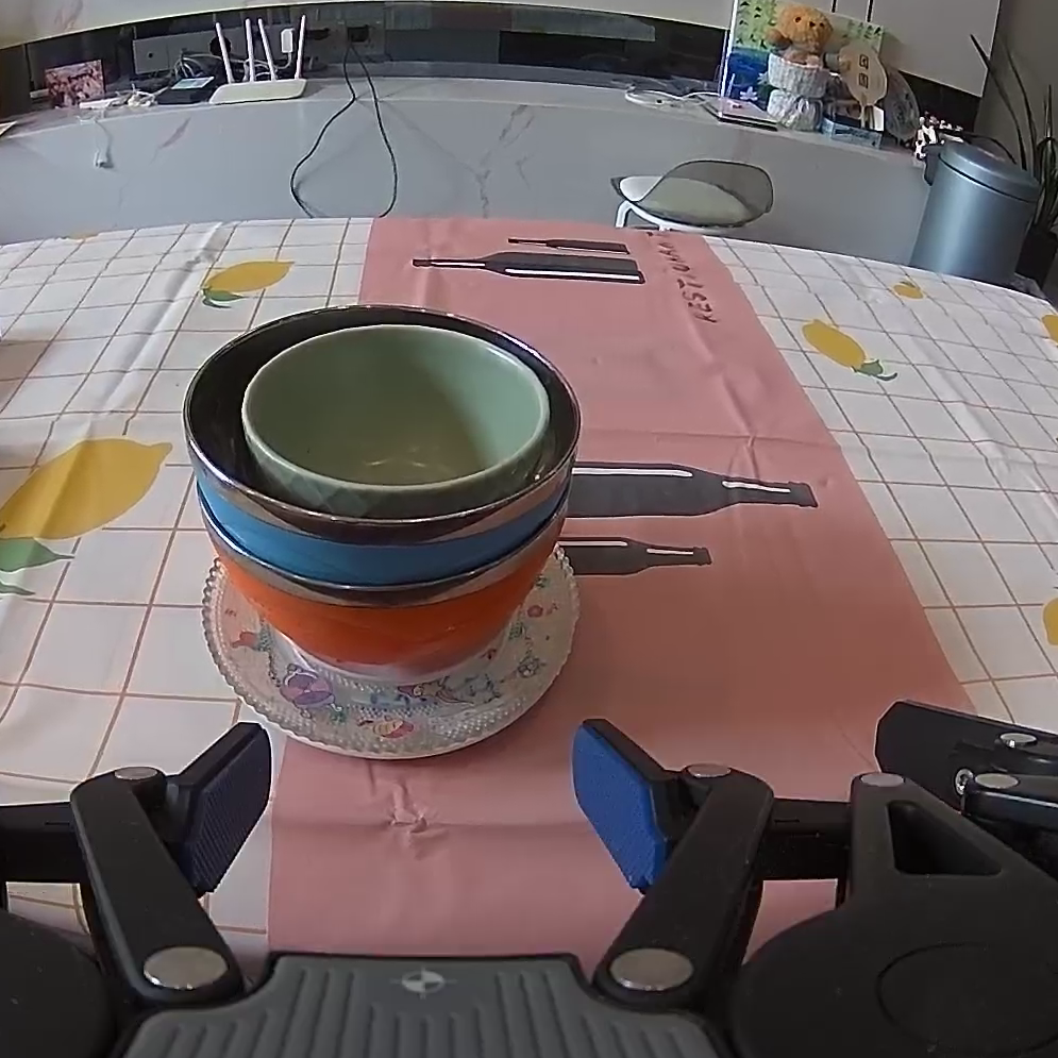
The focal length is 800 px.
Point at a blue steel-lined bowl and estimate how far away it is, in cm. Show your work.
Pixel: (319, 546)
Endpoints: (187, 440), (575, 451)
Size in pixels = sqrt((575 - 187)^2 + (451 - 440)^2) = 388 px
Physical size: about 11.5 cm
Depth = focal length * physical size / size in pixels = 800 * 11.5 / 388 = 23.7 cm
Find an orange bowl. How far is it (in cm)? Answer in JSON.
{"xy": [414, 642], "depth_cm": 24.3}
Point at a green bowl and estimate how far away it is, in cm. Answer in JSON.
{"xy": [384, 421], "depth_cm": 27.9}
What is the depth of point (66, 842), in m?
0.086
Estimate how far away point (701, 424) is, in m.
0.426
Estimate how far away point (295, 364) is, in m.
0.265
